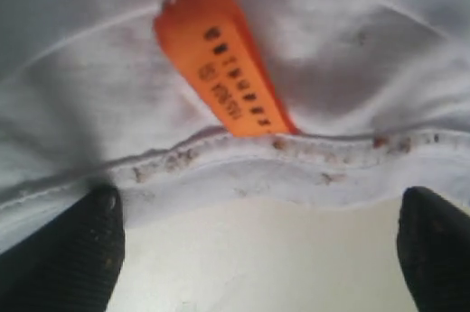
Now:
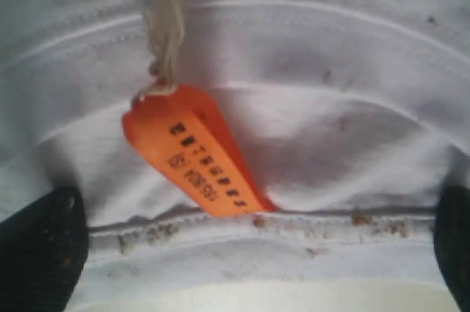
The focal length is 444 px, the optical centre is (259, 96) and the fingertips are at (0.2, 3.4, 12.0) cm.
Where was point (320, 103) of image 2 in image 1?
[340, 17]
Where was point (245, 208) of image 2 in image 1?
[268, 128]
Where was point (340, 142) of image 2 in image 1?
[359, 57]
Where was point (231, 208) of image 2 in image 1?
[254, 128]
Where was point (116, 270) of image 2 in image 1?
[129, 198]
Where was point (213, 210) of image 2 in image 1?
[236, 129]
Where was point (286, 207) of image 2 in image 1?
[308, 131]
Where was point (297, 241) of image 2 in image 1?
[315, 165]
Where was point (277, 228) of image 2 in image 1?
[296, 151]
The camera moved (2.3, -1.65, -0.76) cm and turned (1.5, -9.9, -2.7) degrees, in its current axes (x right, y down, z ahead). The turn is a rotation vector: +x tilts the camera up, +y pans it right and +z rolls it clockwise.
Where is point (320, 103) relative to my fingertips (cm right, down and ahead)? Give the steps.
In image 1: (340, 17)
Lens distortion: small
Without the rotation = (340, 17) rotated by (-1.5, 9.9, 2.7) degrees = (426, 31)
Parallax in x = 426 - 320 = 106 px
Pixels from centre = 426 - 259 = 167 px
Depth = (focal length · move right - pixels from centre · move ahead) / parallax = (444 · 2.3 - 167 · (-0.76)) / 106 = (1021.2 - (-126.92)) / 106 = 1148.12 / 106 = 10.8 cm
Right of the camera = (x - centre x) · depth / focal length = (320 - 259) · 10.8 / 444 = 1.5 cm
Down from the camera = (y - centre y) · depth / focal length = (103 - 96) · 10.8 / 444 = 0.2 cm
Offset = (right, down, depth) - fingertips = (1.5, 0.2, 10.8) - (0.2, 3.4, 12.0) = (1.3, -3.2, -1.2) cm
If I closed now, would that point be between the fingertips? no
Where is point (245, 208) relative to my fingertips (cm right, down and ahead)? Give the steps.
In image 1: (268, 128)
Lens distortion: small
Without the rotation = (268, 128) rotated by (-1.5, 9.9, 2.7) degrees = (344, 143)
Parallax in x = 344 - 245 = 99 px
Pixels from centre = 344 - 259 = 85 px
Depth = (focal length · move right - pixels from centre · move ahead) / parallax = (444 · 2.3 - 85 · (-0.76)) / 99 = (1021.2 - (-64.6)) / 99 = 1085.8 / 99 = 11.0 cm
Right of the camera = (x - centre x) · depth / focal length = (245 - 259) · 11.0 / 444 = -0.3 cm
Down from the camera = (y - centre y) · depth / focal length = (208 - 96) · 11.0 / 444 = 2.8 cm
Offset = (right, down, depth) - fingertips = (-0.3, 2.8, 11.0) - (0.2, 3.4, 12.0) = (-0.5, -0.6, -1.0) cm
If I closed now, would that point be between the fingertips? yes
